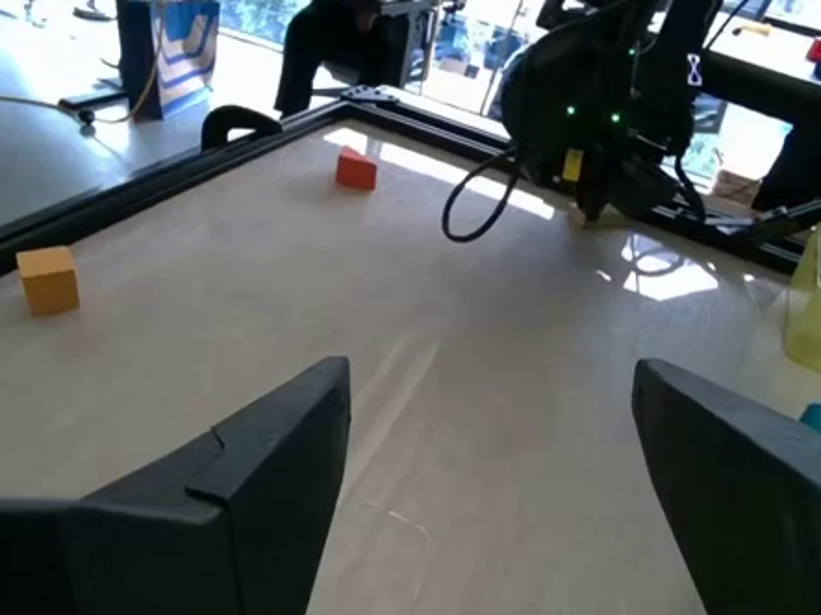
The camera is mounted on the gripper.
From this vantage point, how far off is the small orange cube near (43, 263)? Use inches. 15.1 inches from the camera.
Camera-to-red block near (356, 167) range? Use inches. Around 24.4 inches.
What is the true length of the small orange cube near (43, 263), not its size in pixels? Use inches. Estimated 1.7 inches.
